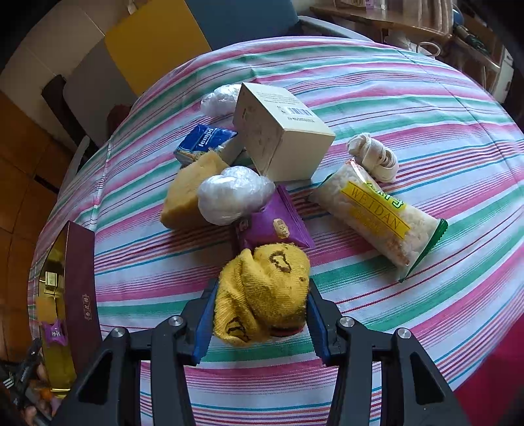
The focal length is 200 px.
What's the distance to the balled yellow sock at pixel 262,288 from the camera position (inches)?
about 3.9 in
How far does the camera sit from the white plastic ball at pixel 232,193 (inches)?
about 4.9 in
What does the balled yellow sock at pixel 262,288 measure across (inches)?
about 1.9 in
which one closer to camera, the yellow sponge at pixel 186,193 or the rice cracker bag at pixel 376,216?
the rice cracker bag
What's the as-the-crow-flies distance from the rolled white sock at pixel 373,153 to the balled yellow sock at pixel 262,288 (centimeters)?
about 13.6 cm
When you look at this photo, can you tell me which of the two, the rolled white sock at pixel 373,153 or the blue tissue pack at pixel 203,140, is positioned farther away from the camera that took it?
the blue tissue pack
